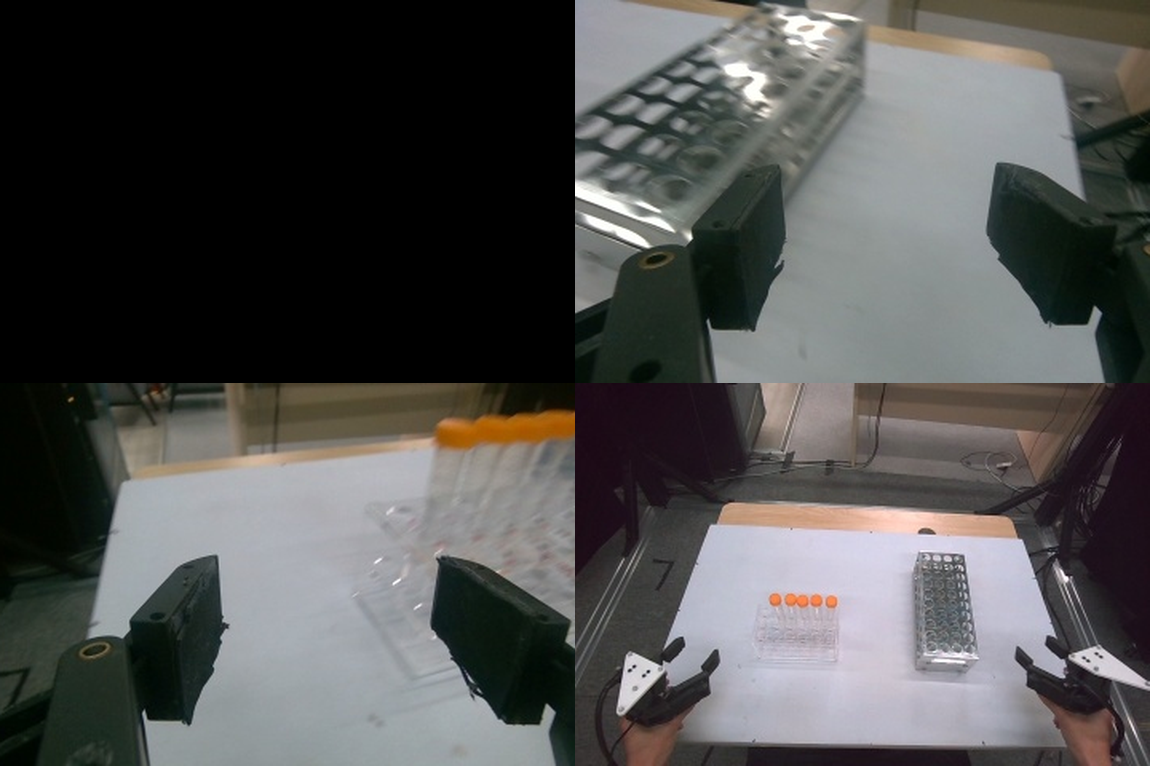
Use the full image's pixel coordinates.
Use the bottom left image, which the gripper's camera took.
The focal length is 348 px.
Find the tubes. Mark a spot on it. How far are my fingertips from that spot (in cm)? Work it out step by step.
Where the fingertips would meet: pixel (323, 580), depth ~ 11.2 cm
Tubes: pixel (524, 426), depth ~ 19.1 cm
Ahead = object depth - fingertip depth = 19.1 - 11.2 = 7.9 cm
Right of the fingertips ~ 11.9 cm
Down from the fingertips ~ -8.4 cm
Total distance = sqrt(ahead**2 + right**2 + down**2) = sqrt(7.9**2 + 11.9**2 + (-8.4)**2) = 16.6 cm
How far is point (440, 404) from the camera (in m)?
1.653
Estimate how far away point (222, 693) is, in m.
0.192
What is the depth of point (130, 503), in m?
0.372
